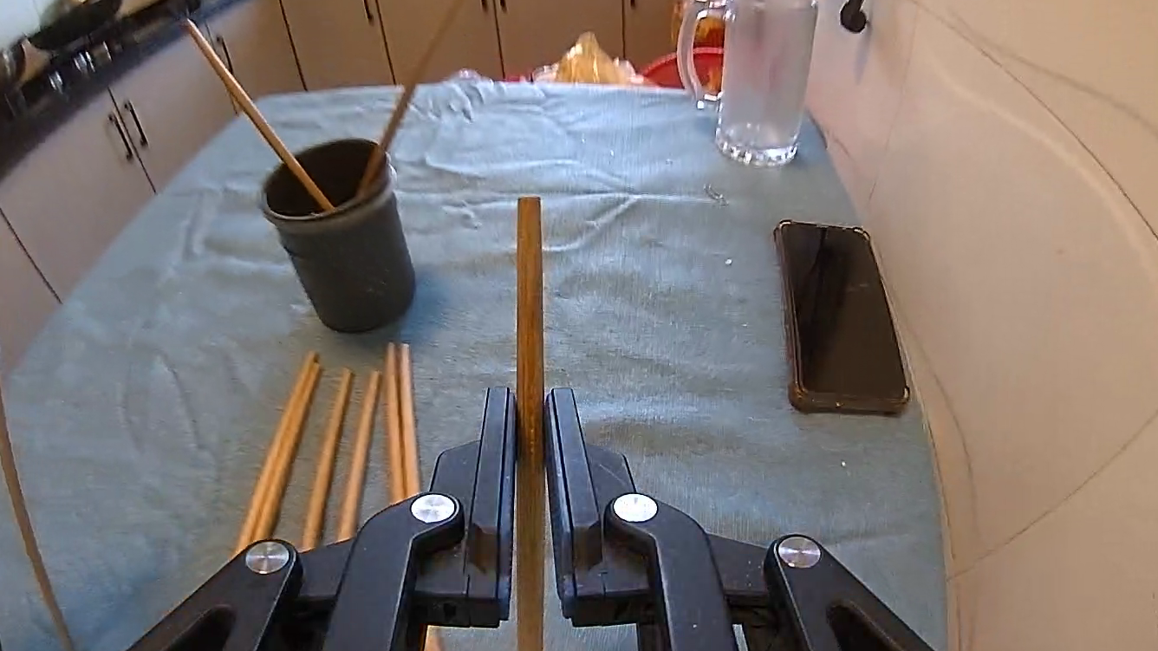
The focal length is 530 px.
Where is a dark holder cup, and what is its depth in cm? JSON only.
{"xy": [349, 255], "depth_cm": 29.3}
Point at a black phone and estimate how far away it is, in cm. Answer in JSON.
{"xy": [841, 333], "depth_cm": 28.6}
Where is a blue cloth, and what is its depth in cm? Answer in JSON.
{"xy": [147, 400], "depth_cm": 29.9}
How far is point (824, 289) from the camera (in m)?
0.315
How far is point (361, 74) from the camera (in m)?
1.626
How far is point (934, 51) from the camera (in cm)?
37.0
